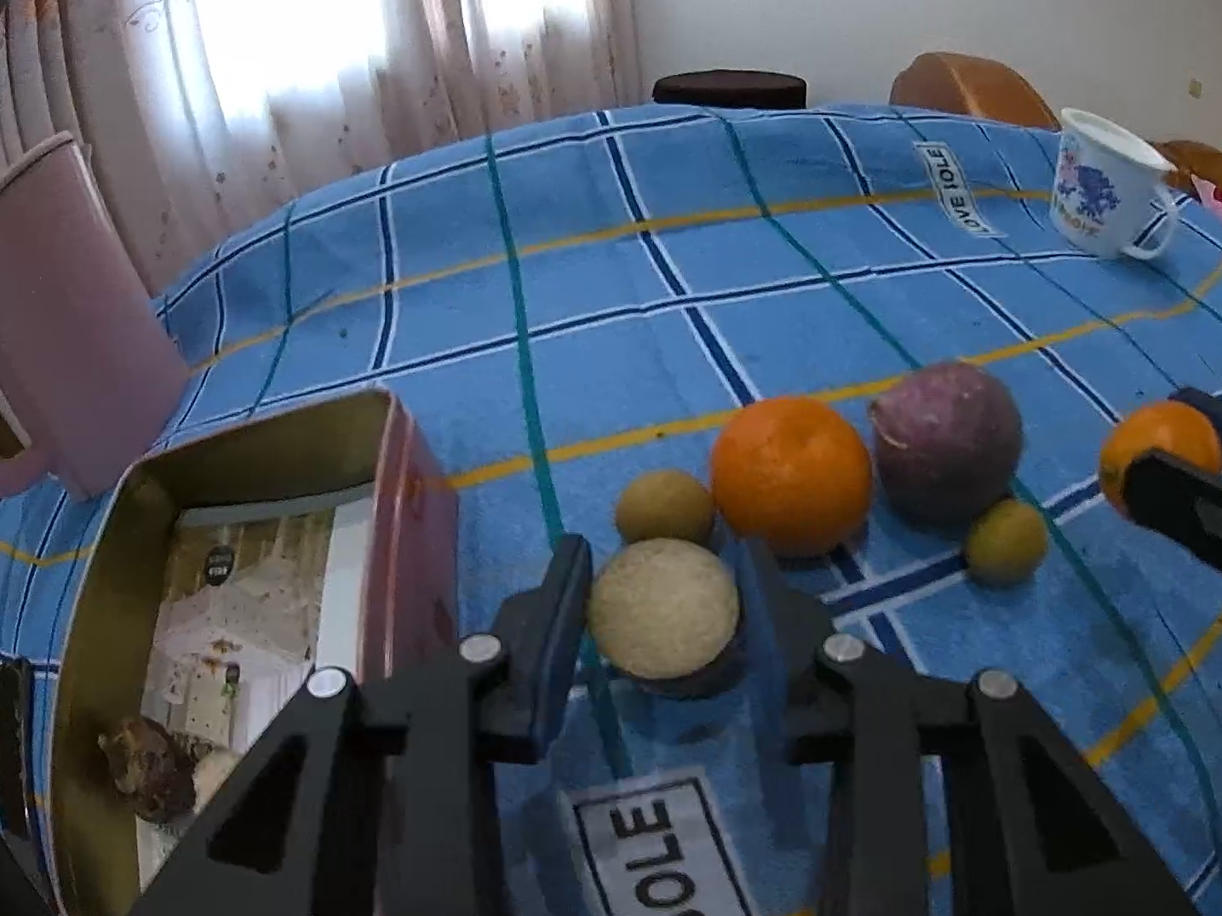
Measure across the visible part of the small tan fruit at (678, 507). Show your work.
Physical size ≈ 2.8 cm
Edge pixels: (616, 504), (716, 509)
Size in the image = √((716 − 616)² + (509 − 504)²) = 100 px
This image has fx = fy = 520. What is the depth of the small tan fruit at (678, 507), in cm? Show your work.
Distance = focal length × physical size / size in the image = 520 × 2.8 / 100 = 14.6 cm
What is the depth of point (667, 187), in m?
0.299
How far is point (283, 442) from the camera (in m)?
0.151
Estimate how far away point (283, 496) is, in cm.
16.7
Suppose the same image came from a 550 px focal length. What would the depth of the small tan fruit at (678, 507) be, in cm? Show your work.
Distance = focal length × physical size / size in the image = 550 × 2.8 / 100 = 15.4 cm
